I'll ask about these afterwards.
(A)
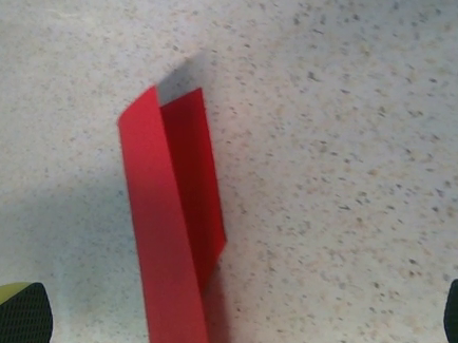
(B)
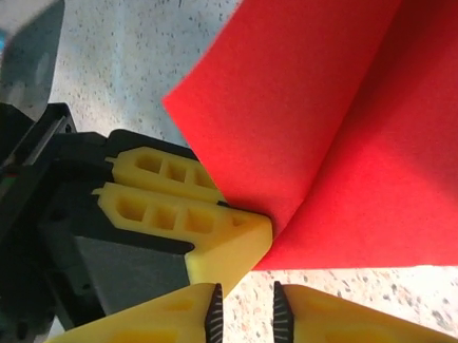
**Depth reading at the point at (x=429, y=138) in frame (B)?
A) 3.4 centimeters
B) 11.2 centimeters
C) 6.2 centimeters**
B)

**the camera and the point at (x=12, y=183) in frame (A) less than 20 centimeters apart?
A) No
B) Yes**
A)

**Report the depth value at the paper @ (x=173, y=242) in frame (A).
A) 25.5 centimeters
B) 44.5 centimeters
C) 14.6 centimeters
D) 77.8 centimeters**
A)

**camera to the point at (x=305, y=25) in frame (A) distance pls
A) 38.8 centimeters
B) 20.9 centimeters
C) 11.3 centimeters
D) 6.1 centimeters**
B)

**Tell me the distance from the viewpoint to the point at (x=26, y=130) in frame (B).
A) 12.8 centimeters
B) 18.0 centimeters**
A)

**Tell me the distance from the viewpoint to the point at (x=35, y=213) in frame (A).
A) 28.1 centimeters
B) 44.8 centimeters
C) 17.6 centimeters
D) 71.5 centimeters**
B)

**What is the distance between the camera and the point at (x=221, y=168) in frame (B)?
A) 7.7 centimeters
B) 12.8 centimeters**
B)

